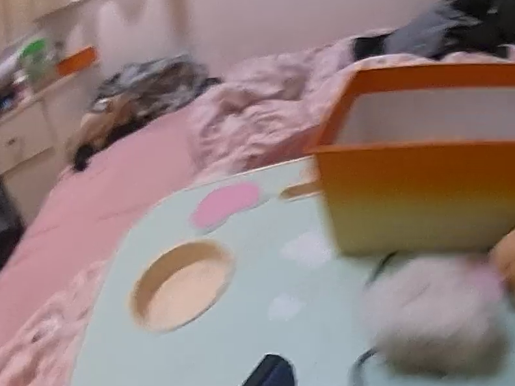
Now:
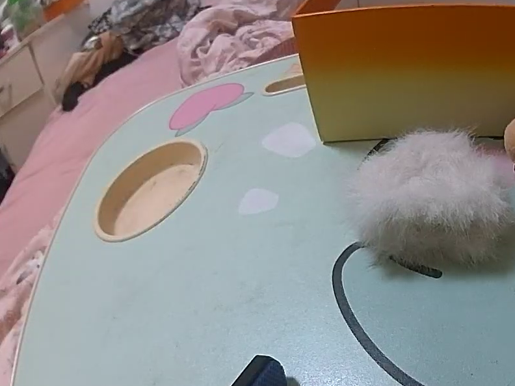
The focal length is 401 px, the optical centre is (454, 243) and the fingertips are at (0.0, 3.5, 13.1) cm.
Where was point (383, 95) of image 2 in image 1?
[390, 219]
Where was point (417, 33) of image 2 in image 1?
[421, 171]
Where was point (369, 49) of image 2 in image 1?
[380, 183]
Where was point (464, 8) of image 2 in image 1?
[461, 151]
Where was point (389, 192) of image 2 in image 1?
[399, 316]
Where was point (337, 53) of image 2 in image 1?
[350, 184]
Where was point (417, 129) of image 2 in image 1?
[419, 253]
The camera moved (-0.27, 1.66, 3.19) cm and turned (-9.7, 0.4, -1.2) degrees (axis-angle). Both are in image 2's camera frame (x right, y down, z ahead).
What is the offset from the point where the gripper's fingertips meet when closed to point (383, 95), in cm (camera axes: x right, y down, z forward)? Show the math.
Match in image 1: (390, 219)
Lens distortion: too large to triangulate
Depth by eye ≈ 16.1 cm
Right of the camera ≈ -3.0 cm
Down from the camera ≈ -6.3 cm
Offset = (right, down, depth) - fingertips = (-3.0, -6.3, 16.1) - (0.0, 3.5, 13.1) = (-3.0, -9.8, 3.0) cm
Between the fingers? no
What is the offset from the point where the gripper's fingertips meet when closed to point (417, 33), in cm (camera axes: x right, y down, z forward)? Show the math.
Match in image 1: (421, 171)
Lens distortion: too large to triangulate
Depth by eye ≈ 13.8 cm
Right of the camera ≈ -1.4 cm
Down from the camera ≈ -8.0 cm
Offset = (right, down, depth) - fingertips = (-1.4, -8.0, 13.8) - (0.0, 3.5, 13.1) = (-1.4, -11.5, 0.7) cm
Between the fingers? no
